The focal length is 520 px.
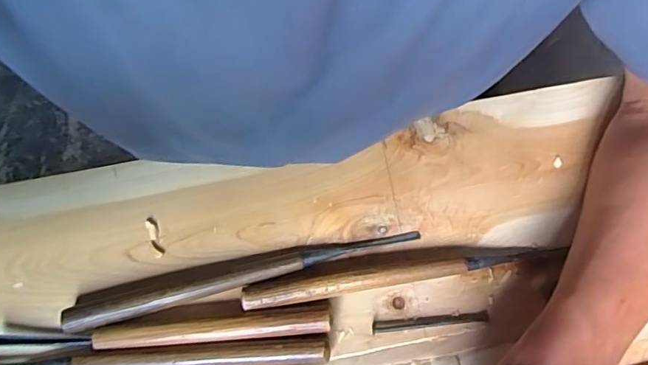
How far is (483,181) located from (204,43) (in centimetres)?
22.4

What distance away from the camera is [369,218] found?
37.9 centimetres

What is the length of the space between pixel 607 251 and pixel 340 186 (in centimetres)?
18.4

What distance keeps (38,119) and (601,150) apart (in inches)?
40.33

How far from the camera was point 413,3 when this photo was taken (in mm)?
244

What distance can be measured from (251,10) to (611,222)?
24.5 centimetres

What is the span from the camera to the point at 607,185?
1.086ft

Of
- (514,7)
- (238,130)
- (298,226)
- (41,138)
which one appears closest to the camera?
(514,7)

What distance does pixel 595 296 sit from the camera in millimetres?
289

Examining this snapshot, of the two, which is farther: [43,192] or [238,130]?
[43,192]

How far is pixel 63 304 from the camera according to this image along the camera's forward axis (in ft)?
1.196

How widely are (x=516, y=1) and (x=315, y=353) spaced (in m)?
0.239

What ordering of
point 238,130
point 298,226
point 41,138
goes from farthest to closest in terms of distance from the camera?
point 41,138 → point 298,226 → point 238,130

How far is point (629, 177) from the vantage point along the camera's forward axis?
31.9 centimetres

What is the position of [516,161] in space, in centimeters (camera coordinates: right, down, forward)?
(14.7, -1.6, 38.8)

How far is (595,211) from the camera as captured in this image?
1.073ft

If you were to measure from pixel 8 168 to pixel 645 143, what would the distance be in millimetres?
1065

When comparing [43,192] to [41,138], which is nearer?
[43,192]

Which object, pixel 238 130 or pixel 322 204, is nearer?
pixel 238 130

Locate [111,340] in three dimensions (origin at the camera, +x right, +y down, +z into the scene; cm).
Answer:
(-14.0, 10.5, 34.5)

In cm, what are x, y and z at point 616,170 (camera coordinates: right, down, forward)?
(19.3, -0.8, 33.1)

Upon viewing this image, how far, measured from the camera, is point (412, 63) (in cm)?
28.4

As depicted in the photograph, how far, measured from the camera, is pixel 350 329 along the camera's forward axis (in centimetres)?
35.6
